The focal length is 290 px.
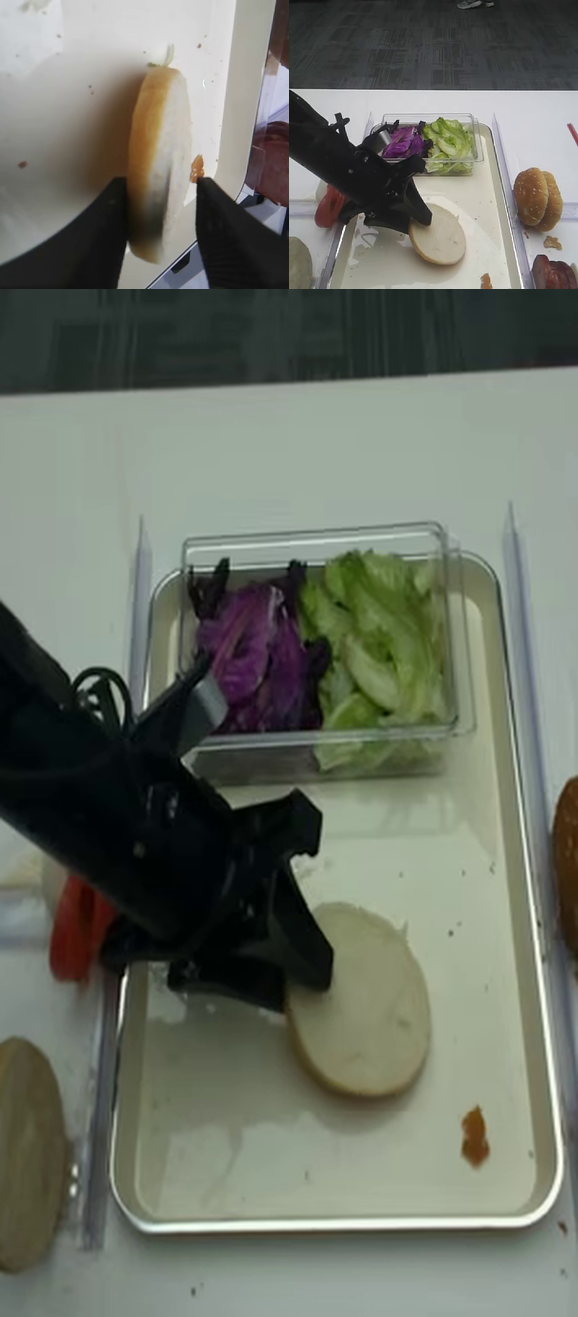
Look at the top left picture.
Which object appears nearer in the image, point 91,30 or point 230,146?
point 91,30

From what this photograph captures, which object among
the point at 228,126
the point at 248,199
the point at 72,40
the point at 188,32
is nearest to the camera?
the point at 72,40

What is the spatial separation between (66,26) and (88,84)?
1.05 inches

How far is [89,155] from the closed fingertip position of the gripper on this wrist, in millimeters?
50

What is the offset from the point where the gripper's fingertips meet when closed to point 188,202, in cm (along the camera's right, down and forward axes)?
(2.9, 2.6, 12.6)

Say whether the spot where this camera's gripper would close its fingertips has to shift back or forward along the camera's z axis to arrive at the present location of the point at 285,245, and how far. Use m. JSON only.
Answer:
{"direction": "back", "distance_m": 0.053}

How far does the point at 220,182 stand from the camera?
0.264m

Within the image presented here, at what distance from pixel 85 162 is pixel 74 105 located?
3.2 centimetres

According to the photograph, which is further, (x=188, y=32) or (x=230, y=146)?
(x=230, y=146)

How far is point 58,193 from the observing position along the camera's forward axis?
0.148 metres

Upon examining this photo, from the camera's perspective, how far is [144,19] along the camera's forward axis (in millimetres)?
142

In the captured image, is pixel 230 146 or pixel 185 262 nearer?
pixel 230 146

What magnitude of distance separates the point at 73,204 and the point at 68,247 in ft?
0.293

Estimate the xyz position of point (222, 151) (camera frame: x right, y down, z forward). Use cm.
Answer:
(6.8, 0.6, 25.1)

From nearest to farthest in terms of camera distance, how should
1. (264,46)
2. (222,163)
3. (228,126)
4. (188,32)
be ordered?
(188,32)
(264,46)
(228,126)
(222,163)

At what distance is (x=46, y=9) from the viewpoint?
0.110 m

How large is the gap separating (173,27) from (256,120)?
0.355 ft

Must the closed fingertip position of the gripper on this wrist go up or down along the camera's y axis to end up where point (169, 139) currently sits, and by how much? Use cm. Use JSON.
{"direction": "up", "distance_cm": 2.4}

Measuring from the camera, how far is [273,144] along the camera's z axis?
245 mm

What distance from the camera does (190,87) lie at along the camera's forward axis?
0.189 meters

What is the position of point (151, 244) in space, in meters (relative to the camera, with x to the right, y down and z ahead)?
(0.003, 0.038, 0.116)

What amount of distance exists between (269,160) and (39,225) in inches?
7.42

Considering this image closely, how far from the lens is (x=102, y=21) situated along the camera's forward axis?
0.128 m

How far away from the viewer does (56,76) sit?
123mm

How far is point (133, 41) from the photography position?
143 millimetres

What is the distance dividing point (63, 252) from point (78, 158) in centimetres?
8.2

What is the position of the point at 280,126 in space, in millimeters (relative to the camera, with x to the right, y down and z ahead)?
(122, -16, 259)
